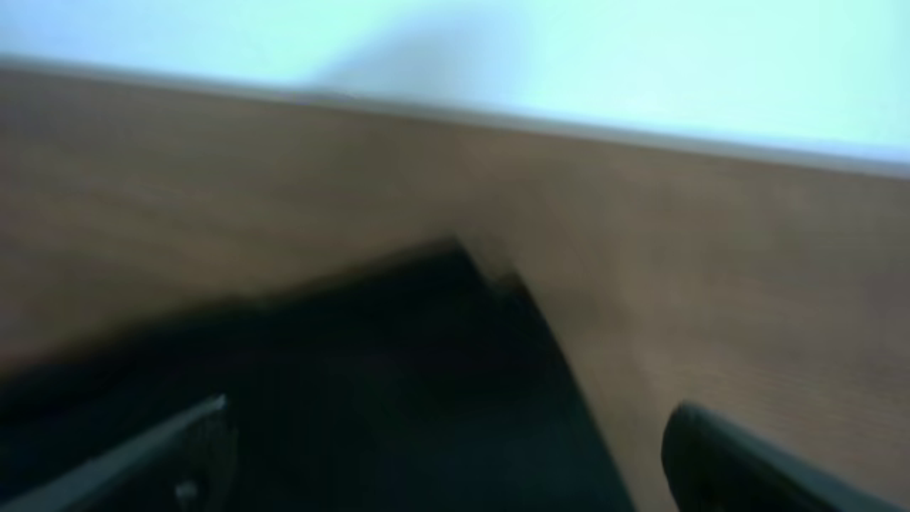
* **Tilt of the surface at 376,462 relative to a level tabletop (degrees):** 1 degree
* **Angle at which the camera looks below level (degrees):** 60 degrees
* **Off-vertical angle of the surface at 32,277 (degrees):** 90 degrees
